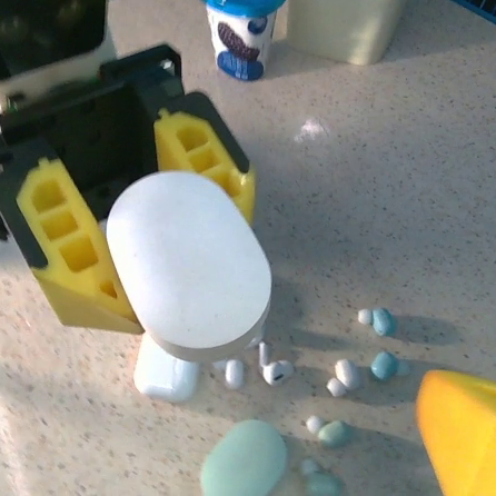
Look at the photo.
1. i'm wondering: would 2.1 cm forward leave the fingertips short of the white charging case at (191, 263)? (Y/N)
Y
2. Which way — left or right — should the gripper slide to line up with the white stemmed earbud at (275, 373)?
right
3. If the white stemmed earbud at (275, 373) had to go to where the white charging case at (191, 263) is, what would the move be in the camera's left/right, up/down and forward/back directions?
5.9 cm left, then 9.0 cm up, then 18.5 cm back
